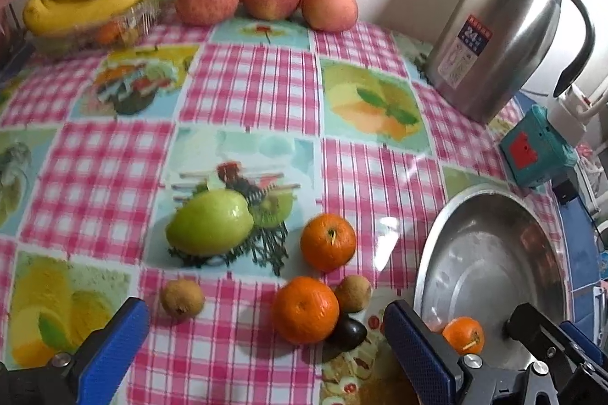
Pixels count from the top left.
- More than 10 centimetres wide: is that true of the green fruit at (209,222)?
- no
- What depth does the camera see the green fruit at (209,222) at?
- around 16.2 centimetres
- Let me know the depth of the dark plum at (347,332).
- around 15.4 centimetres
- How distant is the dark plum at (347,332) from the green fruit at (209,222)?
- around 10.5 centimetres
